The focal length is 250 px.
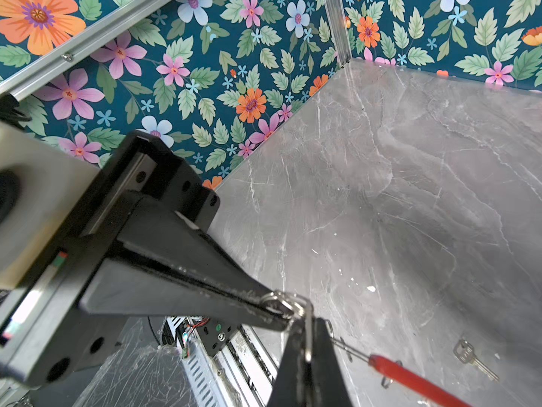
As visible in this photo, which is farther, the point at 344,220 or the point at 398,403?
the point at 344,220

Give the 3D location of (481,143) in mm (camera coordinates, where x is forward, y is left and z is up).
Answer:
(445, -422, 112)

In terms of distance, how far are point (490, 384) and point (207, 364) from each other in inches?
16.79

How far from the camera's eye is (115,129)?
0.623 meters

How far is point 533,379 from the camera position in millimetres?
274

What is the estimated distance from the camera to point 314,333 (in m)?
0.083

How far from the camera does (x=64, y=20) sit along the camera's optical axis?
1.629 feet

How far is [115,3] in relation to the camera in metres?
0.517

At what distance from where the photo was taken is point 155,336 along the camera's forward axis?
555 mm

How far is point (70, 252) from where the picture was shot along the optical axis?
0.114 m

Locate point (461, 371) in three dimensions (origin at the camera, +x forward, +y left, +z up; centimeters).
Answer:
(31.1, -25.0, -20.7)

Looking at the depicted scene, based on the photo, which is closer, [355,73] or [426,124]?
[426,124]

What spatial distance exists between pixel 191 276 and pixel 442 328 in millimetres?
386

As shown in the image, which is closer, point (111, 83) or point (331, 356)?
point (331, 356)

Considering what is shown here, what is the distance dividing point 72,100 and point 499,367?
833 mm

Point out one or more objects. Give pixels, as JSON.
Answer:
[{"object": "small silvery split ring", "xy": [276, 305]}, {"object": "red sleeve", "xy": [425, 386]}, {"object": "thin grey wire", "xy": [350, 350]}]

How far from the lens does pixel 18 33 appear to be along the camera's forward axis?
48.0 centimetres

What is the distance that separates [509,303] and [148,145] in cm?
46.3
